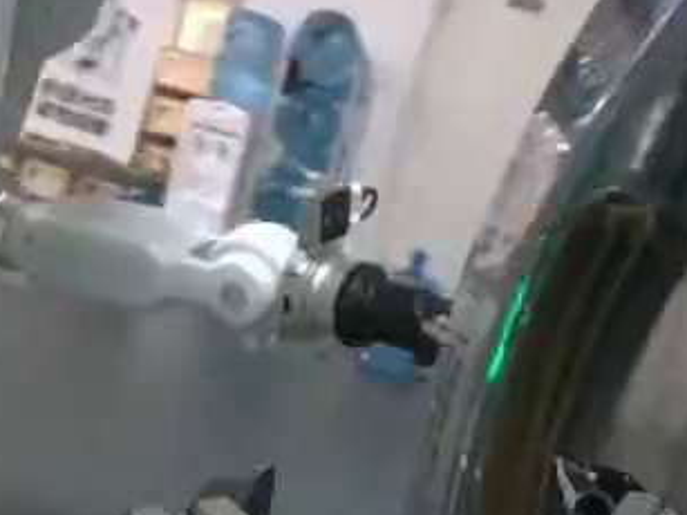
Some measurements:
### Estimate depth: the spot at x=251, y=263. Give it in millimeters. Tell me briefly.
The camera is 625 mm from the spot at x=251, y=263.

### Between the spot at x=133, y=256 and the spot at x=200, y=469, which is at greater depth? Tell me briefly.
The spot at x=200, y=469 is farther.

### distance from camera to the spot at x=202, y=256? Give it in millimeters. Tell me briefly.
About 657 mm.

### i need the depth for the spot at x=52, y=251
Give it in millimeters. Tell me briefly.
The depth is 709 mm.

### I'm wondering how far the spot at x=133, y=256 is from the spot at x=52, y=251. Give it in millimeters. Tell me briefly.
Roughly 93 mm in a straight line.

